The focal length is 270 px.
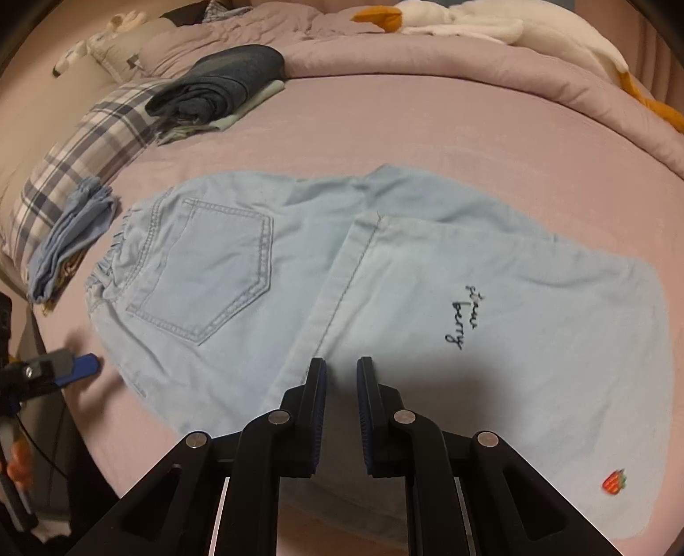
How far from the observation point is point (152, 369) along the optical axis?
13.6cm

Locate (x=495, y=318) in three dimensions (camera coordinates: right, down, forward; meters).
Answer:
(0.081, 0.020, 0.126)

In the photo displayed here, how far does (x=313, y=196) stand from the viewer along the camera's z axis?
18.6 centimetres

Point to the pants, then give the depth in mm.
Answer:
[344,302], 142 mm

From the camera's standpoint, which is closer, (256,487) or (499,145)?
(256,487)

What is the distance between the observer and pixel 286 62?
0.503 metres

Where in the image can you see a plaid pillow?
(80, 156)

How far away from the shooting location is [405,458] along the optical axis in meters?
0.060

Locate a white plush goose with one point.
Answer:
(499, 24)

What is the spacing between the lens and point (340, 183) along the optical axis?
183 mm

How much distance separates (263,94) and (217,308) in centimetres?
51.3

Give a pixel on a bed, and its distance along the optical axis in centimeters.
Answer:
(389, 121), 29.5 centimeters

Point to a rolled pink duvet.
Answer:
(433, 59)

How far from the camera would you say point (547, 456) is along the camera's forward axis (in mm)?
83

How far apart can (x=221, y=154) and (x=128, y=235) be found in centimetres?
21.8

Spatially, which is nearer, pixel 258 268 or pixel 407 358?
pixel 407 358

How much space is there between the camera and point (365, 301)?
5.54 inches

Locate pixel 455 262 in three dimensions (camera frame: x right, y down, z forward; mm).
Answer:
(63, -9, 143)

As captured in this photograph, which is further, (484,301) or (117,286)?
(117,286)

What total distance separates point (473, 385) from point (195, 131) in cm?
62.6

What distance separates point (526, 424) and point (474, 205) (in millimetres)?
133

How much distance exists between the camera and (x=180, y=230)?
189mm
